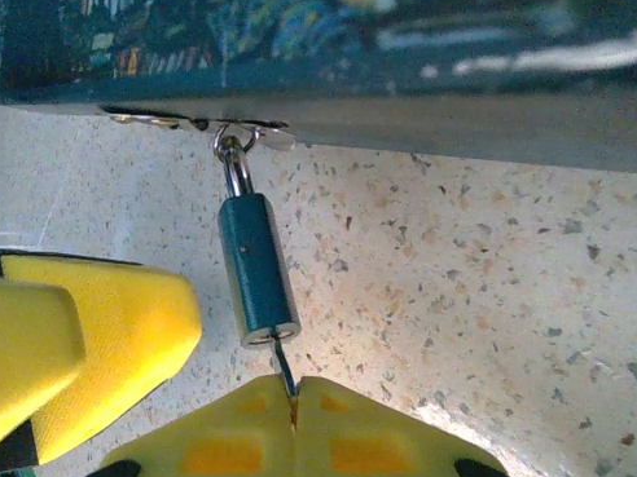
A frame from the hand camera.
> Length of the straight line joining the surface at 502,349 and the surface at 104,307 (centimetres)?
9.4 centimetres
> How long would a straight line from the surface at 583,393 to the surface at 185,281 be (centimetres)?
9.1 centimetres
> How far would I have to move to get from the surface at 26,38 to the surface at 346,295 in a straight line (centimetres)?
10.1 centimetres
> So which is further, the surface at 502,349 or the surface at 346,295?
The surface at 346,295
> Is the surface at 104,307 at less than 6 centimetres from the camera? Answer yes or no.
No
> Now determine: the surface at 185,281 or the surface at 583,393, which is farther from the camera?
The surface at 185,281
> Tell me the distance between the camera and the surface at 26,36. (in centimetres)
11.2 centimetres
